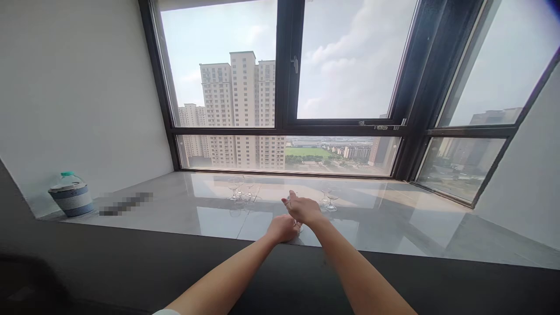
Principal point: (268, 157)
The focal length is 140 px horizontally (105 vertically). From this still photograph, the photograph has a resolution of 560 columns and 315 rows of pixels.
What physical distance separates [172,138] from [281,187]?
100.1 centimetres

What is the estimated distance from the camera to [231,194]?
2.413ft

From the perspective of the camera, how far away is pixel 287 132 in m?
0.954

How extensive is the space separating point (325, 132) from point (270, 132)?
395 millimetres

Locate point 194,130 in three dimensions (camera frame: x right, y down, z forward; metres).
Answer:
(-0.614, -0.301, 1.122)

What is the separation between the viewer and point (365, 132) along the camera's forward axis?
3.077 ft

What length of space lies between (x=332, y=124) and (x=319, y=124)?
0.083m

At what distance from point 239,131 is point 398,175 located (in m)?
1.268

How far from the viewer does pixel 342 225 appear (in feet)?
3.879

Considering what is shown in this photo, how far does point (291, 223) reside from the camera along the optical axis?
442 mm

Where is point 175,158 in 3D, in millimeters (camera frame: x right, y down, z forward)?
(-810, 9, 1182)

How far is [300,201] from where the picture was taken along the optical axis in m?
0.404

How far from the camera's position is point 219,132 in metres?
1.114

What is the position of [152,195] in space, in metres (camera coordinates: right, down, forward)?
(-0.591, 0.254, 0.688)

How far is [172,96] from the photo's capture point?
39.24 inches

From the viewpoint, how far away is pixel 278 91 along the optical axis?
2.863 feet

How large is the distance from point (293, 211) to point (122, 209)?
0.913m

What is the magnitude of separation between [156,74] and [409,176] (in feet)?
6.419
